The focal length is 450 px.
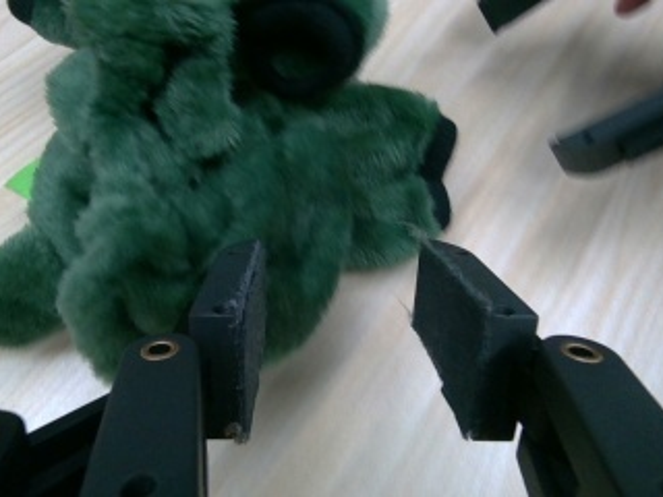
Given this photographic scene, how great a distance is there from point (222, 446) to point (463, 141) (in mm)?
162

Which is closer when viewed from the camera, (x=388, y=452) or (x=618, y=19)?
(x=388, y=452)

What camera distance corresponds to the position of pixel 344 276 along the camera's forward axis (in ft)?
0.56

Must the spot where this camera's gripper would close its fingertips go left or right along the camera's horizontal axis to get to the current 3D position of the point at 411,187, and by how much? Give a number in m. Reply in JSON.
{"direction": "right", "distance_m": 0.026}

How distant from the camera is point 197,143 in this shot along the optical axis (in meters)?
0.12

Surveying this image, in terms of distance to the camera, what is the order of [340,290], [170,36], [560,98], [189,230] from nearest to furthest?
[189,230] < [170,36] < [340,290] < [560,98]

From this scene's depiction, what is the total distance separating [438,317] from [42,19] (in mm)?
162

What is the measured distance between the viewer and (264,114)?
13.5 cm

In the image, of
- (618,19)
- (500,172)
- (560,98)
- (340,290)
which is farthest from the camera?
(618,19)

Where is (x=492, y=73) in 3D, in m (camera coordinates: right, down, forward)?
(0.081, -0.089, 0.232)

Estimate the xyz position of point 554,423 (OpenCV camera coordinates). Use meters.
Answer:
(0.030, 0.024, 0.063)

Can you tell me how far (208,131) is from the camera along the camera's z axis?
11.6cm

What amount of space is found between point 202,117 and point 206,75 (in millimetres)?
11

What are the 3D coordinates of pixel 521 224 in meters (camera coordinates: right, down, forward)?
(0.078, -0.010, 0.191)

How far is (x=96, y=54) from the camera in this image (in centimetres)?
9.0

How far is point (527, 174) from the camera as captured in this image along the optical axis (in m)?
0.20

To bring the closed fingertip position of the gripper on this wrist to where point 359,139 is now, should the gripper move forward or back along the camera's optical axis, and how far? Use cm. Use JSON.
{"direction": "forward", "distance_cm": 4.2}

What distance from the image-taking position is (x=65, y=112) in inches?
3.73

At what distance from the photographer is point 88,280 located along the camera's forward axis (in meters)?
0.08

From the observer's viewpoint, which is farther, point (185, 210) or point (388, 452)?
point (388, 452)

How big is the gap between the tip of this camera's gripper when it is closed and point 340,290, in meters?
0.06

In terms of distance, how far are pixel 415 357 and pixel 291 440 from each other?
51mm

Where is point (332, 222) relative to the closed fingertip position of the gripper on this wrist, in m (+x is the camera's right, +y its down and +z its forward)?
(-0.002, -0.015, 0.016)

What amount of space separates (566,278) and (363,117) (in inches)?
4.02

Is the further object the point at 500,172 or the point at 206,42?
the point at 500,172

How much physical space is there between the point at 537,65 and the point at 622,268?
11.6 cm

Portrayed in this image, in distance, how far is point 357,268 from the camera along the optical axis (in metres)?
0.17
